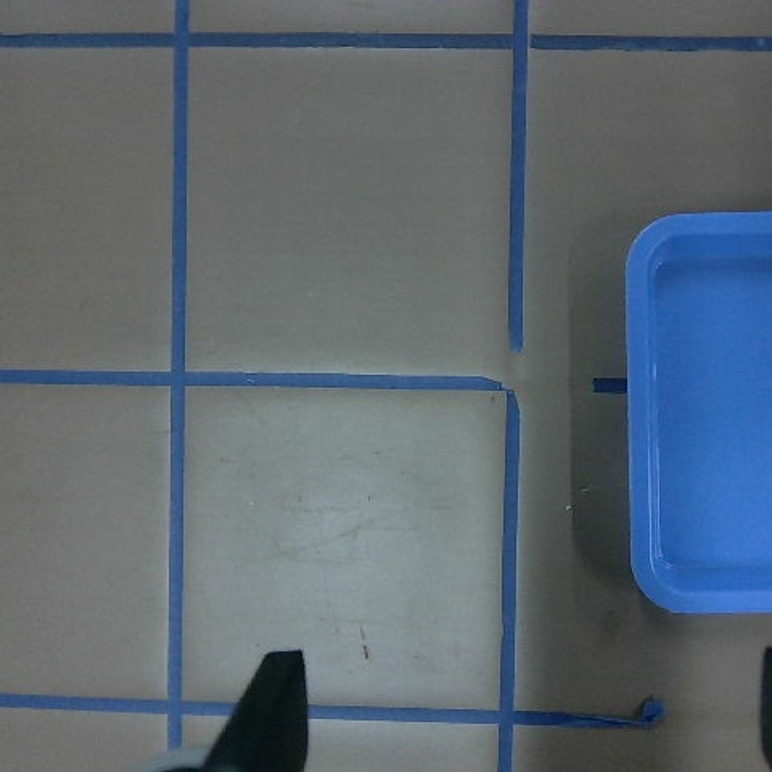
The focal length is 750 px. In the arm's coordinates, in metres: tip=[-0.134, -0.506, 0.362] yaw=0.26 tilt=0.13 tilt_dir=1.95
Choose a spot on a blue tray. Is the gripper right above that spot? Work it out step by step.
Blue tray: at (771, 314)
Where the gripper would land: (510, 477)
Error right in the picture ≈ 0.185 m
Error up in the picture ≈ 0.113 m
Picture right, in the arm's axes = (cos(yaw), sin(yaw)) = (cos(0.26), sin(0.26)) = (0.966, 0.257)
Picture up, in the arm's axes = (-sin(yaw), cos(yaw)) = (-0.257, 0.966)
Move = error right × picture right + error up × picture up = 0.185 × (0.966, 0.257) + 0.113 × (-0.257, 0.966) = (0.150, 0.157) m
Goal = tip + move = (-0.134, -0.506) + (0.150, 0.157) = (0.016, -0.349) m
Length of the move = √(0.150² + 0.157²) = 0.217 m
Lined up (within 0.02 m)? 0.217 ≥ 0.02, so no
